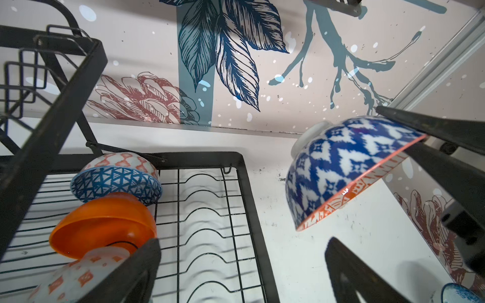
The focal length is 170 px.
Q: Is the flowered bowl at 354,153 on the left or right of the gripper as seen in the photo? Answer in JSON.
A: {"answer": "right"}
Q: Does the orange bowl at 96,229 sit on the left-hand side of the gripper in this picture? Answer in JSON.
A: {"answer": true}
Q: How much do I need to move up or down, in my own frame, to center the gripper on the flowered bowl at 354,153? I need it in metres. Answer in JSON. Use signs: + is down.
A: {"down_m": -0.040}
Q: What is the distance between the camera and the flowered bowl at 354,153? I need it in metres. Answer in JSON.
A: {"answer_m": 0.101}
